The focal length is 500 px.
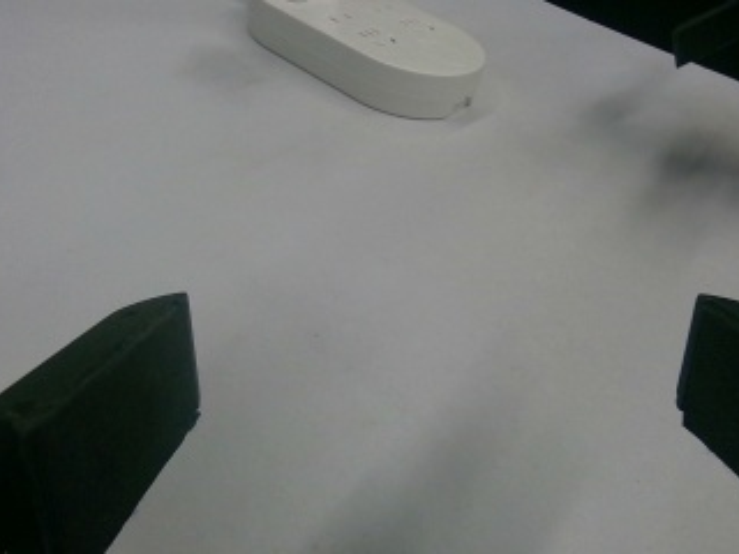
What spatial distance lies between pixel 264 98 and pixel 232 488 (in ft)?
0.741

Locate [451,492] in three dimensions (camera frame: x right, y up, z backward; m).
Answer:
(0.026, -0.069, -0.159)

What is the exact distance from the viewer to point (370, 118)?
0.303m

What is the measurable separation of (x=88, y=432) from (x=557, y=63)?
0.452m

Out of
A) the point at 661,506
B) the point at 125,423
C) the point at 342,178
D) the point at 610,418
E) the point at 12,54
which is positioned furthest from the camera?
the point at 12,54

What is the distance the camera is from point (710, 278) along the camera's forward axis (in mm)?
257

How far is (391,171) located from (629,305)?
137 mm

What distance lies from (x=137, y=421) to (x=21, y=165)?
20.9 centimetres

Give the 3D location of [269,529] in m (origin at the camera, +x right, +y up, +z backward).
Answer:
(-0.029, -0.072, -0.144)

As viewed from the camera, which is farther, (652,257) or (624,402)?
(652,257)

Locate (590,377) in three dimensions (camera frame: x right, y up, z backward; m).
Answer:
(0.090, -0.041, -0.199)

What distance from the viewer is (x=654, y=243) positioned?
26.9 centimetres

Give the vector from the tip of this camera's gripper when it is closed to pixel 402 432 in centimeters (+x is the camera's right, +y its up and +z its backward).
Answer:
(-0.3, -4.6, -5.8)

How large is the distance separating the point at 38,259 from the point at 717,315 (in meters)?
0.216

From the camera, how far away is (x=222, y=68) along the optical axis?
31.3 cm

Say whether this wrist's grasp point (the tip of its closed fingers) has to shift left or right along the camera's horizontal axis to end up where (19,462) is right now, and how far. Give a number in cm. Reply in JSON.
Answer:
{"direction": "left", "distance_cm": 5.2}

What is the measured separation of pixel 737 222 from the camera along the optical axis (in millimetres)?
299

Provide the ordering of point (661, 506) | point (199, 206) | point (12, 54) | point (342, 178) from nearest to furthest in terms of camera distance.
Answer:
point (661, 506) → point (199, 206) → point (342, 178) → point (12, 54)

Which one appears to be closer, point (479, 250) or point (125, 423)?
point (125, 423)

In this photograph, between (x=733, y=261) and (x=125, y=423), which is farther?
(x=733, y=261)

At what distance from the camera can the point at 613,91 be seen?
0.399 meters

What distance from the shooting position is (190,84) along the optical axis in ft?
0.967

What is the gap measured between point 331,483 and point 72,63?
0.908 feet

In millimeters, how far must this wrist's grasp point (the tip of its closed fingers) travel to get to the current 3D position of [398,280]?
105

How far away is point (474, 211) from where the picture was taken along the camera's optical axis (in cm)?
26.0

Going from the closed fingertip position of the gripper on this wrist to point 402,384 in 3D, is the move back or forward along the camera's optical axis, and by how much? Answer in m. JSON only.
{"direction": "forward", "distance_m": 0.071}

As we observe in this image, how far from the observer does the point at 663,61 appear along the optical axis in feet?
1.537
